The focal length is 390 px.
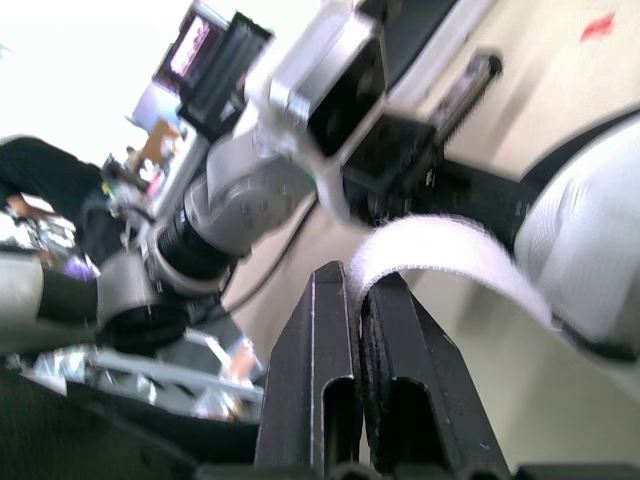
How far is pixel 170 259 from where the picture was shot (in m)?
0.254

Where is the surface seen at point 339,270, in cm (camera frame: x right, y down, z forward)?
(0.4, 0.6, 8.5)

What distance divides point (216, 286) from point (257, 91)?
0.623 ft

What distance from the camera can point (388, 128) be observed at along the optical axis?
15.1 centimetres

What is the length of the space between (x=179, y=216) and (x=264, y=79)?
151mm

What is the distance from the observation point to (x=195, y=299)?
0.285 m

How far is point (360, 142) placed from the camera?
153 mm

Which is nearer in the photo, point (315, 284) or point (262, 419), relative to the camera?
point (262, 419)

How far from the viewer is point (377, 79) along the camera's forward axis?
0.435 feet

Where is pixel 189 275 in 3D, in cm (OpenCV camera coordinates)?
(-8.9, 2.2, 26.1)

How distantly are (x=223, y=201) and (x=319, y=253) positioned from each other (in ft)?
0.381

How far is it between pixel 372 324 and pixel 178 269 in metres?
0.212

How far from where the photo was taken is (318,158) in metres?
0.143

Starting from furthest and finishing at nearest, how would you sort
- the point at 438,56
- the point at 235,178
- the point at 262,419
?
the point at 438,56 → the point at 235,178 → the point at 262,419

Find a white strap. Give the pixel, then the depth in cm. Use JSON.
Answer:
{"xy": [440, 250], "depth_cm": 8.1}

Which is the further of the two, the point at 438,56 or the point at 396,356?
the point at 438,56

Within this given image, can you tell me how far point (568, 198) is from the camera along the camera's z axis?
0.302 feet

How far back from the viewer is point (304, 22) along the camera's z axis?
4.50 inches
